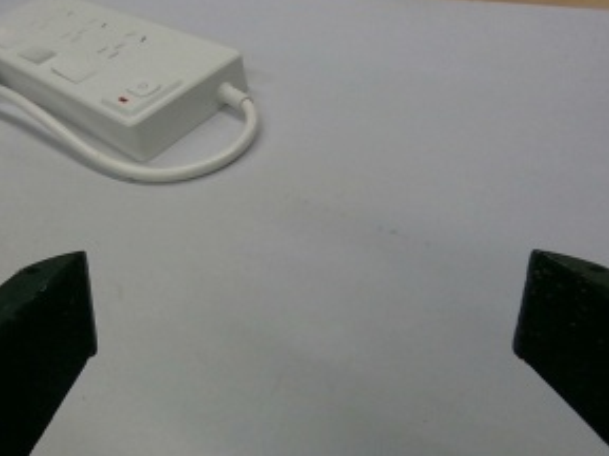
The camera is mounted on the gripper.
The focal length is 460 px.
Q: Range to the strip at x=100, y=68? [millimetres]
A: 264 mm.
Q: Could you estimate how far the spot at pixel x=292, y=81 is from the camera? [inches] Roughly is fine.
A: 11 in.
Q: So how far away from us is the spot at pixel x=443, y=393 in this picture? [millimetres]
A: 153 mm.
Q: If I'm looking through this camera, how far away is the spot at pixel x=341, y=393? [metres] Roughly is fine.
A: 0.15 m.
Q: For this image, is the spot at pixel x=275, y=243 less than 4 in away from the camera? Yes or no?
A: No.
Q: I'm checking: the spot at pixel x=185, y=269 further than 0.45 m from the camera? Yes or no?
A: No.
